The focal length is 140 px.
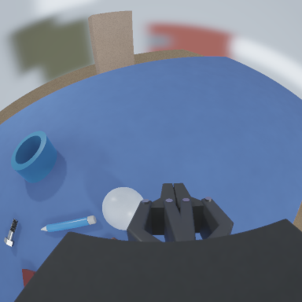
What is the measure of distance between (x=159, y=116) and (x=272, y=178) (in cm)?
29.4

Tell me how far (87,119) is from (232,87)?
531 mm

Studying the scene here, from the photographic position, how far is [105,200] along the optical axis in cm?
15.9

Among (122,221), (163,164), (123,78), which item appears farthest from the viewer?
(123,78)

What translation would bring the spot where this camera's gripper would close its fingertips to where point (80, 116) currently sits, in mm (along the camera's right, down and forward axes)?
(-214, -136, 230)

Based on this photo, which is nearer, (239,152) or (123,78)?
(239,152)

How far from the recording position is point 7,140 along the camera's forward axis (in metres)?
0.32

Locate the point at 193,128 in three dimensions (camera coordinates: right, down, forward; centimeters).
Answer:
(9.5, -5.0, 30.8)

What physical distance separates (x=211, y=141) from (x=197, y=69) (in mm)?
481

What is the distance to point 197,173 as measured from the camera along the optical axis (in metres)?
0.24

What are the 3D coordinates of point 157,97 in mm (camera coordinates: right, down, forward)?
(16, -157, 398)

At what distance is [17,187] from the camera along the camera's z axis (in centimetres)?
21.4

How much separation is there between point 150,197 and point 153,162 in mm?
65

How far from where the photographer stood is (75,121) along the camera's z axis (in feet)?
1.12

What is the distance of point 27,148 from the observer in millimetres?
249

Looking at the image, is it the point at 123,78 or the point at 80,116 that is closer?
the point at 80,116

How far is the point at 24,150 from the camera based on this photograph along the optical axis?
24.1 cm

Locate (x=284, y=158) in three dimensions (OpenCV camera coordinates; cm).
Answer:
(33.0, 1.9, 24.3)

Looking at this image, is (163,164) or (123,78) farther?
(123,78)

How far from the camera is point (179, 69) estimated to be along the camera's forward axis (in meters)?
0.57

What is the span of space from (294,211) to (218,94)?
15.95 inches

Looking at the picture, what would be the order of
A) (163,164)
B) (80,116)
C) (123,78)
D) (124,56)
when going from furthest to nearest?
(124,56) → (123,78) → (80,116) → (163,164)

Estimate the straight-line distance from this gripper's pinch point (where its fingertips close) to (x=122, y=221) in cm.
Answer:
6.8

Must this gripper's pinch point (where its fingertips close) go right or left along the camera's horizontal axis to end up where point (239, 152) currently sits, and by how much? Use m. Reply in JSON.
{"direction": "right", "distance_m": 0.166}

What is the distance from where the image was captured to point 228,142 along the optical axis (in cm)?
27.9

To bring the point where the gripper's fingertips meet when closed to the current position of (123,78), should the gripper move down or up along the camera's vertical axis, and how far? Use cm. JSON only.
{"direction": "up", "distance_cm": 32.5}

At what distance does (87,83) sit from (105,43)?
84.9 centimetres
